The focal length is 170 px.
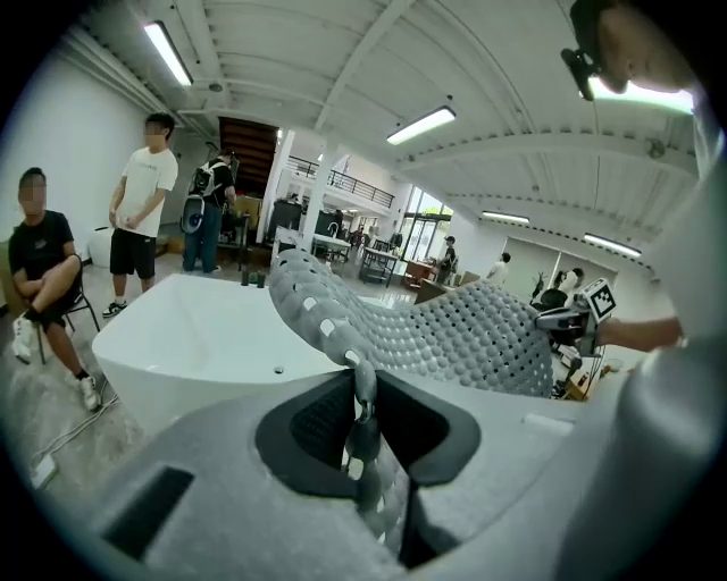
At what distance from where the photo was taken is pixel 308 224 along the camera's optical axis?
307.0cm

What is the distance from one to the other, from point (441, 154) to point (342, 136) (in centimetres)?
188.1

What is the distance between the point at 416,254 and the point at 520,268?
343.5 cm

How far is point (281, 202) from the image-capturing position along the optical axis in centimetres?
299.1

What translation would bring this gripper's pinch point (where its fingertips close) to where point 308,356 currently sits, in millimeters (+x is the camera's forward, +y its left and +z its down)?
(494, 219, 216)

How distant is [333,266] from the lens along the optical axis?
3662mm

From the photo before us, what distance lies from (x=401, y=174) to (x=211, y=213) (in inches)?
146.79

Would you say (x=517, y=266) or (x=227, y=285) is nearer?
(x=227, y=285)

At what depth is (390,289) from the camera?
13.121 feet

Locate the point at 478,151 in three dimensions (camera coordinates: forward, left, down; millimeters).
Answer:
(1811, -1642, -1938)

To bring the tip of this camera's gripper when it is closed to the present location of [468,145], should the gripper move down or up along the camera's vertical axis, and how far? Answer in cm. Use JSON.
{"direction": "up", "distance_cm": 218.6}

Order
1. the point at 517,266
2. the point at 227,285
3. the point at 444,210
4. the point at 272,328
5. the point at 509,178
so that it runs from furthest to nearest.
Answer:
the point at 444,210, the point at 517,266, the point at 509,178, the point at 227,285, the point at 272,328

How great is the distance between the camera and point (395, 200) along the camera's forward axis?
224.04 inches

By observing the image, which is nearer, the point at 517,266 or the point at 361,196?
the point at 517,266

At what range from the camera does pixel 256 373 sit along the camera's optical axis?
0.445 m

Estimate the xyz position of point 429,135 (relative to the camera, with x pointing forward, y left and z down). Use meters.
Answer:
(2.140, -1.056, -2.432)

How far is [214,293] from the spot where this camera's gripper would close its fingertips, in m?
1.062

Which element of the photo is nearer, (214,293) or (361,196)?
(214,293)

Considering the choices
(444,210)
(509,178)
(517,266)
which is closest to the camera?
(509,178)

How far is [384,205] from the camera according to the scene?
231.36 inches

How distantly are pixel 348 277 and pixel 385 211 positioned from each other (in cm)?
331.4

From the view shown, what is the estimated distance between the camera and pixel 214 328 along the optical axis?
0.556 m

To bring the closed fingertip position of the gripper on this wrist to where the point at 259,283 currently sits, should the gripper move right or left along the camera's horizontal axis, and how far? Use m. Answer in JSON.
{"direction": "left", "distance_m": 0.667}

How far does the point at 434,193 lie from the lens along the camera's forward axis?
4032 mm

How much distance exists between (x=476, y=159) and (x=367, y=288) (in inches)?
128.48

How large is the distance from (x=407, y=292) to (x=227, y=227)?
4.099 m

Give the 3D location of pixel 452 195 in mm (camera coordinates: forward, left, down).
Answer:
(4185, -2473, -2537)
